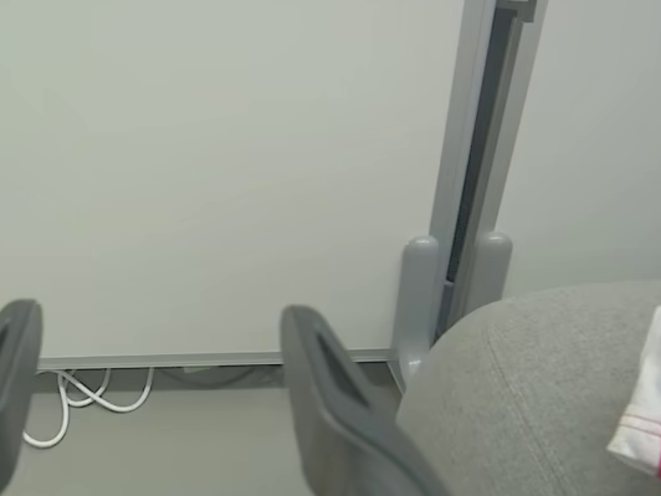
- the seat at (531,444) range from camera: 34.8 centimeters
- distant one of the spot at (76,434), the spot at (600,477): The spot at (76,434)
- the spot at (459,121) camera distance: 69.3 centimeters
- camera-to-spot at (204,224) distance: 69.5 centimeters
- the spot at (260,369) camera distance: 88.8 centimeters
